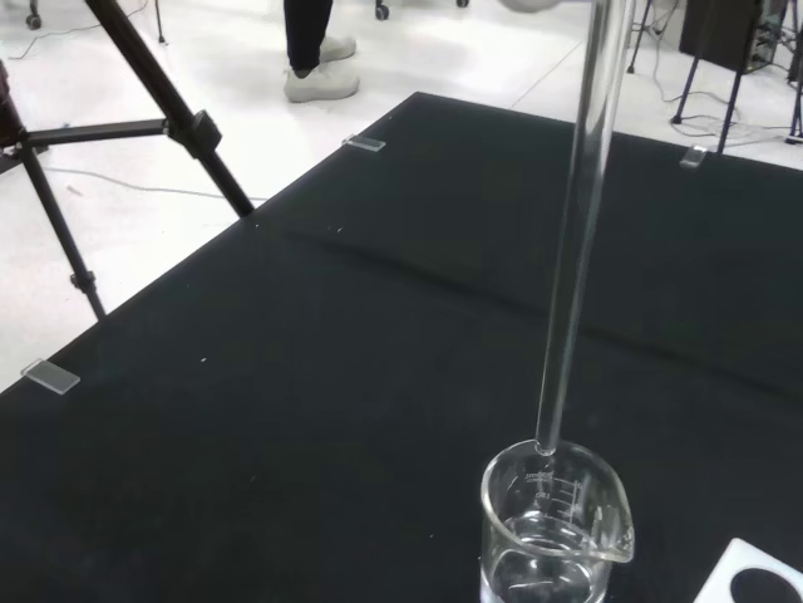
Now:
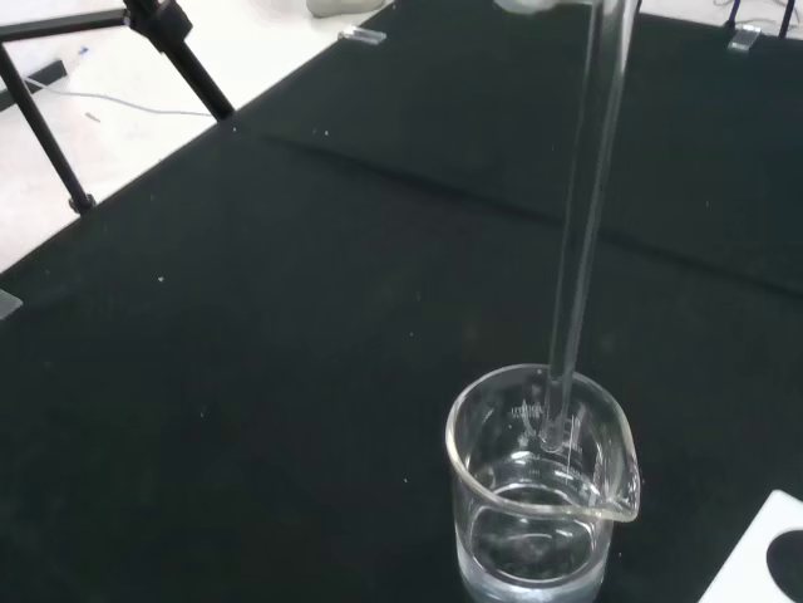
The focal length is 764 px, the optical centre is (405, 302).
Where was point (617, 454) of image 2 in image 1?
[615, 510]
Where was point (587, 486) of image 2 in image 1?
[586, 539]
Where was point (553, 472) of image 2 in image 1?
[558, 529]
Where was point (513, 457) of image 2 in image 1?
[527, 516]
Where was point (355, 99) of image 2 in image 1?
[363, 201]
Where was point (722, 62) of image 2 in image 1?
[675, 176]
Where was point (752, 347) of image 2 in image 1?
[710, 424]
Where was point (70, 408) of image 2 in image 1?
[134, 475]
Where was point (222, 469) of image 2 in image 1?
[273, 527]
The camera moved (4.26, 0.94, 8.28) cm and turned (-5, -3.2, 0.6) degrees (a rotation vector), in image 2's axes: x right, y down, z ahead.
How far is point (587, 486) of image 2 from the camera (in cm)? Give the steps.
Match in image 1: (586, 539)
Lens distortion: small
Corrected for the turn = (586, 539) rotated by (5, 3.2, -0.6) degrees = (629, 468)
Parallax in x = 629 - 587 = 42 px
Pixels from centre = 629 - 405 = 224 px
Depth = (focal length * move right - pixels from centre * move ahead) / parallax = (764 * 4.26 - 224 * 8.28) / 42 = (3254.64 - 1854.72) / 42 = 1399.92 / 42 = 33.3 cm
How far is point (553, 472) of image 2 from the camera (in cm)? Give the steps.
Match in image 1: (558, 529)
Lens distortion: small
Corrected for the turn = (558, 529) rotated by (5, 3.2, -0.6) degrees = (601, 459)
Parallax in x = 601 - 553 = 48 px
Pixels from centre = 601 - 405 = 196 px
Depth = (focal length * move right - pixels from centre * move ahead) / parallax = (764 * 4.26 - 196 * 8.28) / 48 = (3254.64 - 1622.88) / 48 = 1631.76 / 48 = 34.0 cm
